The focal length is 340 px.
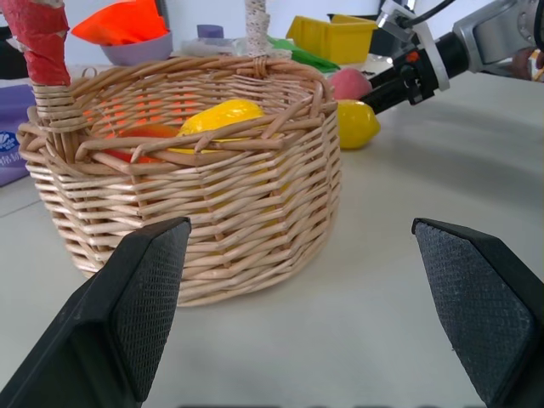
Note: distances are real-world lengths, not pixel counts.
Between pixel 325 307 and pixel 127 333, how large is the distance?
15.5 centimetres

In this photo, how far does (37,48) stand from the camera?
128 mm

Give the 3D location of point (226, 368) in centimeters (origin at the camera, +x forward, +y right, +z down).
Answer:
(16.9, -2.3, 8.3)

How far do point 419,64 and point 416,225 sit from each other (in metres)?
0.327

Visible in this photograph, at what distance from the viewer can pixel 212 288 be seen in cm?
18.3

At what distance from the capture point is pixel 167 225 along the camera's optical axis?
0.299 ft

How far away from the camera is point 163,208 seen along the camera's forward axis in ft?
0.508

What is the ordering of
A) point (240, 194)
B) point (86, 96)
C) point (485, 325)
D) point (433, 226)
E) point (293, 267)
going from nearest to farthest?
point (485, 325) < point (433, 226) < point (240, 194) < point (293, 267) < point (86, 96)

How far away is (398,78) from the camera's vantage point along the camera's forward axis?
37.8cm

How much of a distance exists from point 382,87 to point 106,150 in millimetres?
331

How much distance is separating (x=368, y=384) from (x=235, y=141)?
13.3 centimetres

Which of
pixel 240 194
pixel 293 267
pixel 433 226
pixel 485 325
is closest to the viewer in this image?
pixel 485 325

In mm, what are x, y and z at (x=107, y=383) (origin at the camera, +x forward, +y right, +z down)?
(62, -31, 33)

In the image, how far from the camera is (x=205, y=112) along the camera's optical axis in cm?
23.5

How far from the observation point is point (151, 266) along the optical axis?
74 millimetres

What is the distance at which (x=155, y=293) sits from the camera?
7.7cm

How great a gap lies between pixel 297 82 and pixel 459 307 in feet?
0.722

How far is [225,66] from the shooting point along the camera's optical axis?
29.2cm

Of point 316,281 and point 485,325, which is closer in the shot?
point 485,325

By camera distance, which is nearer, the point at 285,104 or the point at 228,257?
the point at 228,257

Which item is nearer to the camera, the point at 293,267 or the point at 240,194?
the point at 240,194

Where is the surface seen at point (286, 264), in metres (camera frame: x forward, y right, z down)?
(0.193, 0.008, 0.034)

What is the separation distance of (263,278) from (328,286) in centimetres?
4.9
